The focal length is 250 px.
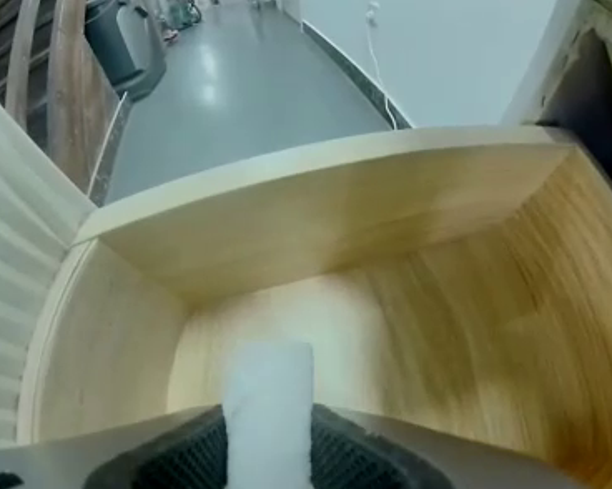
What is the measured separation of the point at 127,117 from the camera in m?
1.266

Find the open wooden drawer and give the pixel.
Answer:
(471, 313)

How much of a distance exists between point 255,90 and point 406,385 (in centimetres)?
158.8

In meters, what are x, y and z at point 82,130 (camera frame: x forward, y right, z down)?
(0.841, -0.966, -0.560)

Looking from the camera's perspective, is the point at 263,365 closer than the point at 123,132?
Yes

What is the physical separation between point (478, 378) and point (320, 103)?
1385mm

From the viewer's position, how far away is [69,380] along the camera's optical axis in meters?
0.063

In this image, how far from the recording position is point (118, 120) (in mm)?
1171

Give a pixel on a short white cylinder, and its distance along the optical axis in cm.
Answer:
(270, 413), 8.5 cm

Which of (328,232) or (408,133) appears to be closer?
(408,133)

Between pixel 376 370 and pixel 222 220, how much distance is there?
0.128 m

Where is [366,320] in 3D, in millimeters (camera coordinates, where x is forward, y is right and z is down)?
(163, 42, 50)

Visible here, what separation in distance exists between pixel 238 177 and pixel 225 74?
1.845 m

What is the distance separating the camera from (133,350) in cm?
10.7

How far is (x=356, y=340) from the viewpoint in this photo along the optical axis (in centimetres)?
15.6

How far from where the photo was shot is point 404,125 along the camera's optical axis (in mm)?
1024

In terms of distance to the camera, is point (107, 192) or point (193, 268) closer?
point (193, 268)

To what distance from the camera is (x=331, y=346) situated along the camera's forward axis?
0.506 ft

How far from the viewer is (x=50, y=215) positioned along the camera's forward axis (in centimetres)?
6.9
